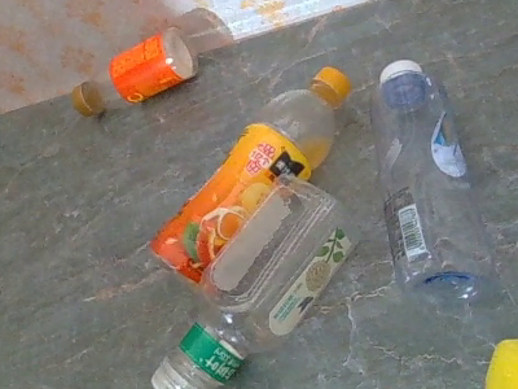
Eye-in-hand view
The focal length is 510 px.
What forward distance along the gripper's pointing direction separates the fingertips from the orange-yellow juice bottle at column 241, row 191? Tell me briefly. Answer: Estimated 10 inches.
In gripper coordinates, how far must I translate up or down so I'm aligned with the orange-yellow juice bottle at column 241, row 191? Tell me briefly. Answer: Move 4 inches down.
